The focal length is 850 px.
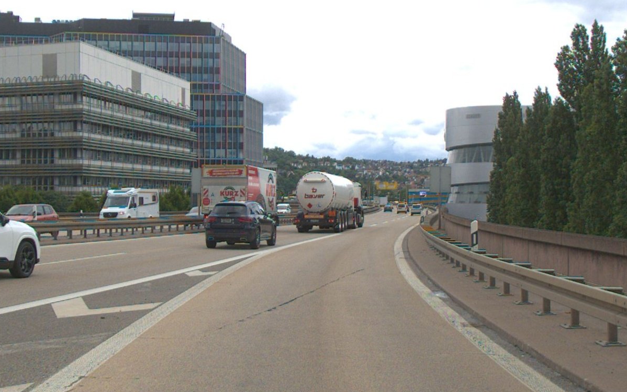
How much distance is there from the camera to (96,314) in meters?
11.6

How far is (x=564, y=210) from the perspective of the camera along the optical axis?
76.7 metres

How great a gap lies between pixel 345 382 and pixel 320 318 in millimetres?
4337

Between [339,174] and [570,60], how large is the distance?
31101 mm

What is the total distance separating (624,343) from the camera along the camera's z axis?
946cm

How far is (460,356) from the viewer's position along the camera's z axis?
9.22 metres

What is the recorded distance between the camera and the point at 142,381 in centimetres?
736

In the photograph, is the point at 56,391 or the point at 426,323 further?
the point at 426,323

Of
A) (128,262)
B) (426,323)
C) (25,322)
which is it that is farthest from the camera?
(128,262)

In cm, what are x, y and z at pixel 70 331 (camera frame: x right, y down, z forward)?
(-295, 157, 1010)

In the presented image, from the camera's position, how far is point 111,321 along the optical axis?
1103 centimetres

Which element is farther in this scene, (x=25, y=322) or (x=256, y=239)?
(x=256, y=239)

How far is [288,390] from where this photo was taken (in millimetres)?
7218

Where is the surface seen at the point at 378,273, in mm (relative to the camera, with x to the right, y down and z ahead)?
(1519, 1754, 20035)

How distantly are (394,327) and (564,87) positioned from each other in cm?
7071

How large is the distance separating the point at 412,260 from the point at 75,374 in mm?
18154

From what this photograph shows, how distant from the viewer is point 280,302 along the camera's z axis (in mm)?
13929

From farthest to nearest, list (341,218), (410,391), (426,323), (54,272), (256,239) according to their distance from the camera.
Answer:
(341,218) → (256,239) → (54,272) → (426,323) → (410,391)

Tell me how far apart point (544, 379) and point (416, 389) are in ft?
4.73

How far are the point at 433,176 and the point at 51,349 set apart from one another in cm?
4353

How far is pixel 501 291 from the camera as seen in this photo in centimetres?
1548

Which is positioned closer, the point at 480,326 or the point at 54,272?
the point at 480,326

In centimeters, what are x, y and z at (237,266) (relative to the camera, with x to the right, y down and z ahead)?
(-193, 170, 2138)
